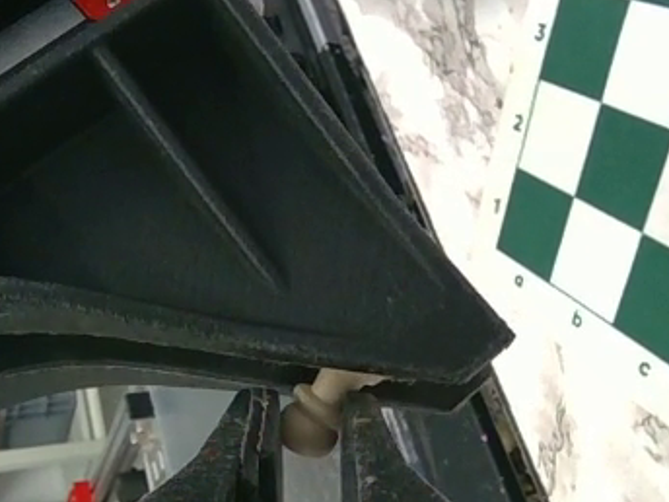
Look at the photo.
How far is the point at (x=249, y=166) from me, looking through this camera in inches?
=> 6
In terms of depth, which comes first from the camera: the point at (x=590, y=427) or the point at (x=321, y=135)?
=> point at (x=321, y=135)
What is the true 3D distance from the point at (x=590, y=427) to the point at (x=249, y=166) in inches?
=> 9
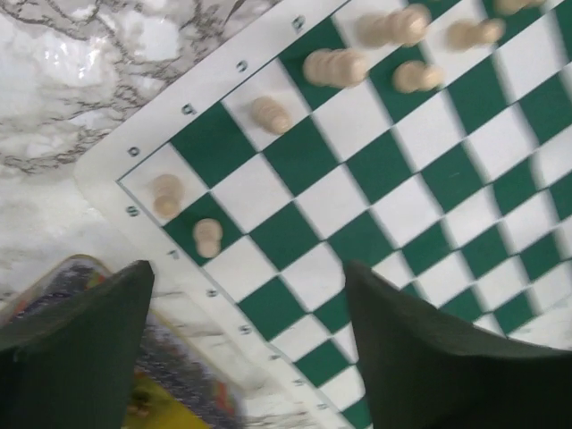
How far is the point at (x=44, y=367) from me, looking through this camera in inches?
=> 3
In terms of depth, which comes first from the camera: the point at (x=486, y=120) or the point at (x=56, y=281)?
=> point at (x=56, y=281)
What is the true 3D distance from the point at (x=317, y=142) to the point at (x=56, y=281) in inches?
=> 6
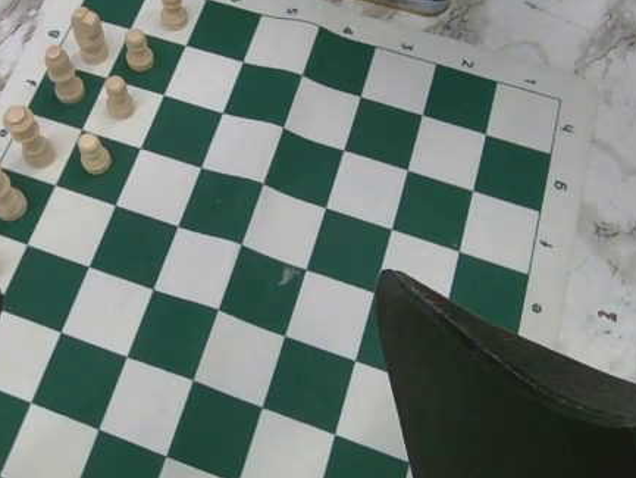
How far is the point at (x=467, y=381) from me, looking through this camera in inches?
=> 4
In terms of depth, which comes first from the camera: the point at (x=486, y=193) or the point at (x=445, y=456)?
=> point at (x=445, y=456)
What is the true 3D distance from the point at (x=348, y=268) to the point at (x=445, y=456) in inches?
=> 9
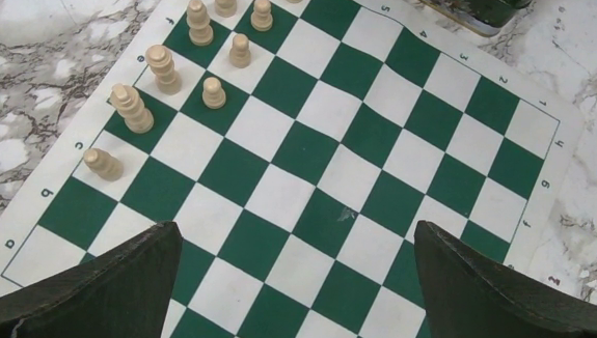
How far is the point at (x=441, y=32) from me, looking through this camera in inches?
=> 14
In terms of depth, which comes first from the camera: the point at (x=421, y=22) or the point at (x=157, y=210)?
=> point at (x=157, y=210)
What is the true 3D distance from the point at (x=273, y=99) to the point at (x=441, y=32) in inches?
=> 6
